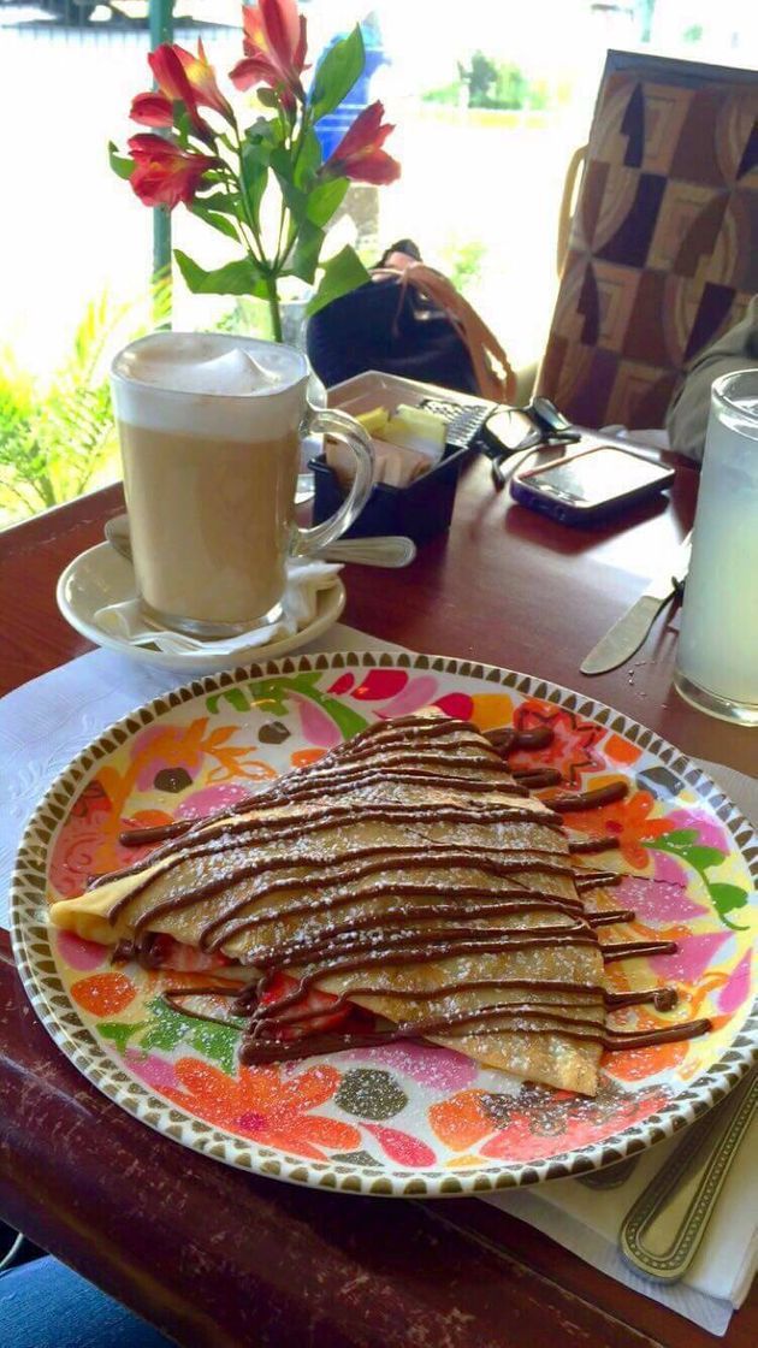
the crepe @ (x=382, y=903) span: 19.0 cm
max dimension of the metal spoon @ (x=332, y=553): 15.6 cm
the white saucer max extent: 12.5 cm
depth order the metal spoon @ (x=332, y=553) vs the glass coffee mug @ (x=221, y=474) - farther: The metal spoon
